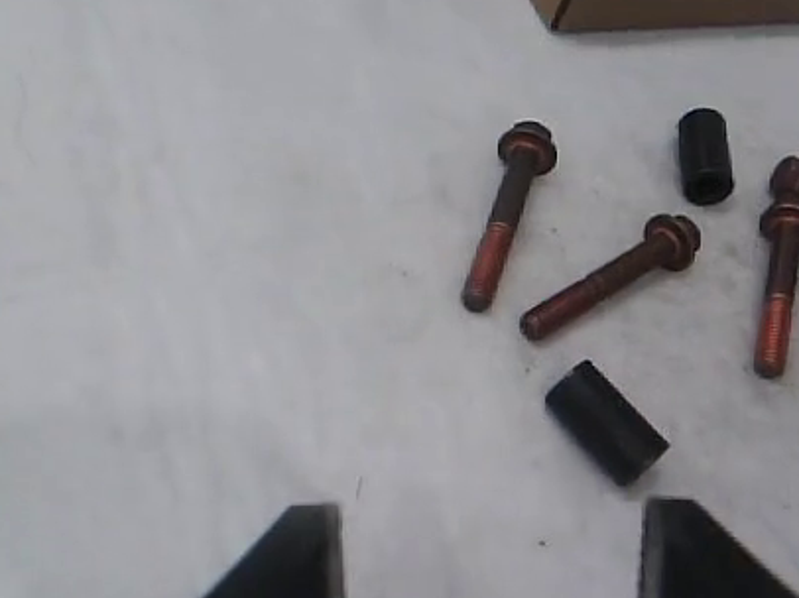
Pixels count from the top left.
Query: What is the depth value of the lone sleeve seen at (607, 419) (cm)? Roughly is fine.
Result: approximately 26 centimetres
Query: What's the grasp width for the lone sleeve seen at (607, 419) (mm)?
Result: approximately 17 millimetres
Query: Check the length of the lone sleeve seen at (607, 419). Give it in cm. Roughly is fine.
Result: approximately 3 centimetres
